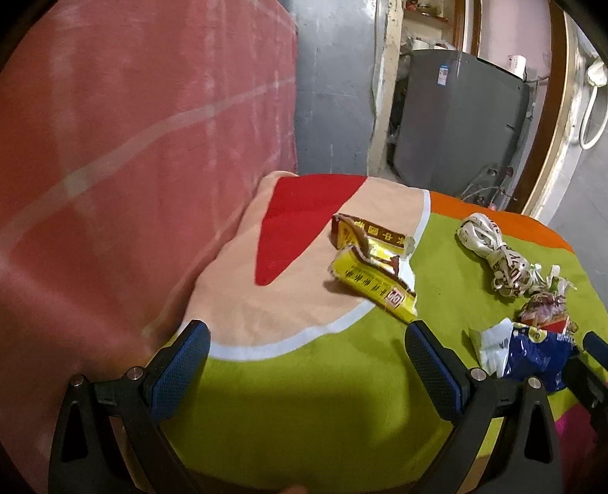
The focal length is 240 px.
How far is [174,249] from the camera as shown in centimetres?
12.9

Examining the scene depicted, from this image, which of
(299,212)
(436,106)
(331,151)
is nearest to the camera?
(299,212)

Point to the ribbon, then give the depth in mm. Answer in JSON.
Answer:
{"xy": [494, 253], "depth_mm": 159}

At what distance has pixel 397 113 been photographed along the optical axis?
125.4 centimetres

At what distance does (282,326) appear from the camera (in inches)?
4.52

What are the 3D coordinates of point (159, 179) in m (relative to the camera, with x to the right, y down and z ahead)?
(-0.073, -0.035, 0.101)

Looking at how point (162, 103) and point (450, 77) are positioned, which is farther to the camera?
point (450, 77)

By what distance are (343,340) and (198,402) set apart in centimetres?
7.6

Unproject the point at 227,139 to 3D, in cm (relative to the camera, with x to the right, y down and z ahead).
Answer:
(-6.0, -8.5, 16.8)

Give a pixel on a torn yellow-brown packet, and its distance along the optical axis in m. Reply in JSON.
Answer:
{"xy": [369, 261], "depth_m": 0.121}

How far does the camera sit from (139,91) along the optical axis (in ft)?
0.216

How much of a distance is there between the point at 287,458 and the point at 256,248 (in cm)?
13.3

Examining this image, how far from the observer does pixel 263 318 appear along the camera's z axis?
0.389 feet

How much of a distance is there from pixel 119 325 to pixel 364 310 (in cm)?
13.0

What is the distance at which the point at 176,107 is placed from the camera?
0.096 meters

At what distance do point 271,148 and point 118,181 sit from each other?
0.266 metres

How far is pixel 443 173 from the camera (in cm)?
94.0

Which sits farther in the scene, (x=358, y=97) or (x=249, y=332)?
(x=358, y=97)

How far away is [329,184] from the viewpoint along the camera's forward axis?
24.9 centimetres
